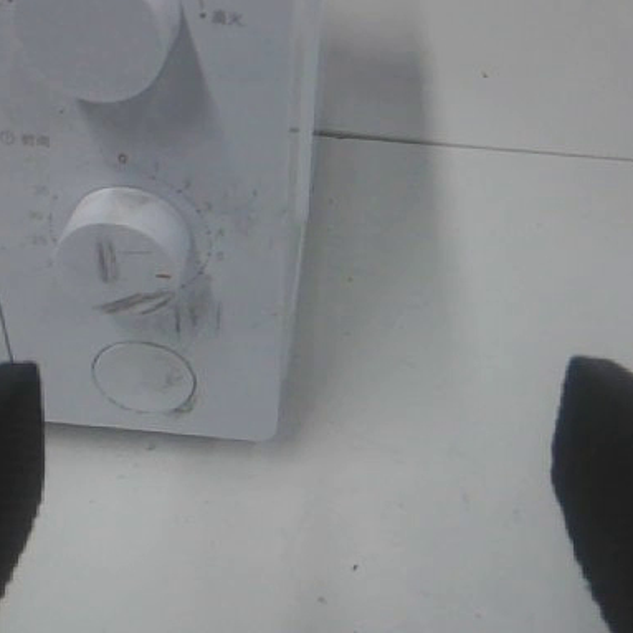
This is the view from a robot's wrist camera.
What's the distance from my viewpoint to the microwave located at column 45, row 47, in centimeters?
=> about 19.7 centimeters
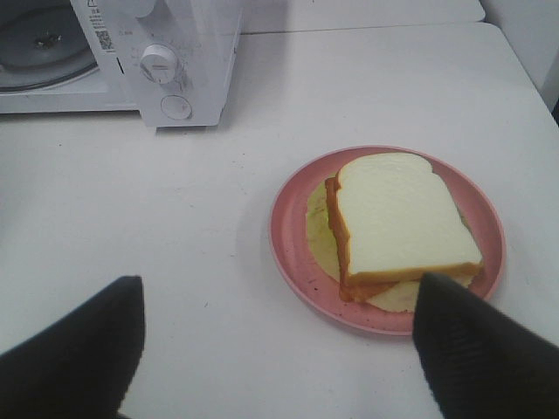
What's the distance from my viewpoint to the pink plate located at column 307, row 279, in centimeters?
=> about 39.7 centimeters
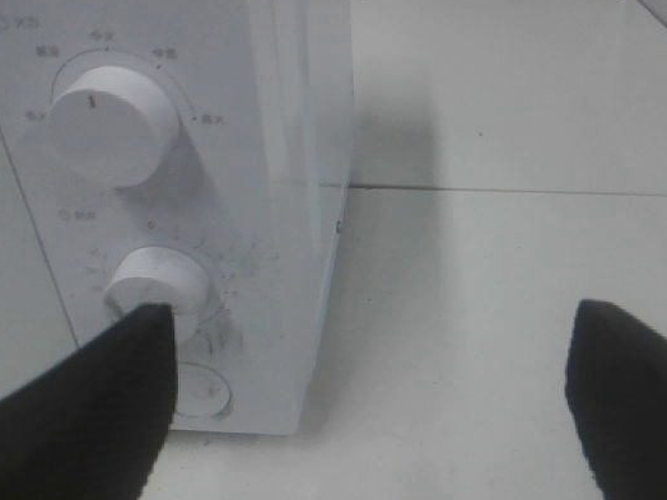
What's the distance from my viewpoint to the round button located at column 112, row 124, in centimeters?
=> about 19.7 centimeters
